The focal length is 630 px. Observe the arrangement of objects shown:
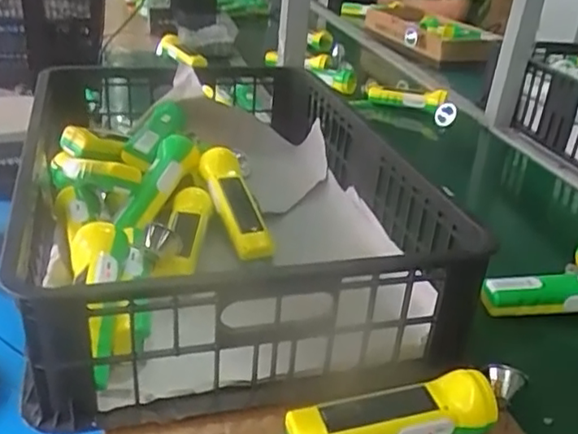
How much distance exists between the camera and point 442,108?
123.6 cm

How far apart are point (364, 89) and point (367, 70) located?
64.2cm

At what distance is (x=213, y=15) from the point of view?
1.555 metres

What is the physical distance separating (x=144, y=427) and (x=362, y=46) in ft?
5.123

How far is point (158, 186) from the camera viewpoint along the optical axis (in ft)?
2.328

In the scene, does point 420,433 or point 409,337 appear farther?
point 409,337

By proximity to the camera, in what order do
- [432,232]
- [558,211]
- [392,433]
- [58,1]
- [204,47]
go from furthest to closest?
[58,1] → [204,47] → [558,211] → [432,232] → [392,433]

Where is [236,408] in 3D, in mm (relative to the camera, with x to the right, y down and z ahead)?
(-43, 156, 512)

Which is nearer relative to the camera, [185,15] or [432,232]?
[432,232]

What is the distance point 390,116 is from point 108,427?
1.030 meters

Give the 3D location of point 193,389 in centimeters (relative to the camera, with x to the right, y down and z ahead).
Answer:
(-7.8, 14.2, 51.5)

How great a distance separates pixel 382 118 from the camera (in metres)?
1.404

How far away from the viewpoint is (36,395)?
18.90 inches

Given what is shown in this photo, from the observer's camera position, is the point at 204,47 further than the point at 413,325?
Yes

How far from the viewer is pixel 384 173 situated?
72.4 cm

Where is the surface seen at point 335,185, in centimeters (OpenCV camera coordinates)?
(6.1, -4.2, 83.3)

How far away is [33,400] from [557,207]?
95.6cm

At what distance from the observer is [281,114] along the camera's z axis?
0.978 meters

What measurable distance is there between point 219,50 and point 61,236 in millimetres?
974

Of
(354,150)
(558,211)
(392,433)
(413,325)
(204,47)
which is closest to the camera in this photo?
(392,433)

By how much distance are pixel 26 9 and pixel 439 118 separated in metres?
1.946

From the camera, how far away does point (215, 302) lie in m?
0.453

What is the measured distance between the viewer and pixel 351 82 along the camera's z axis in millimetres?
1294
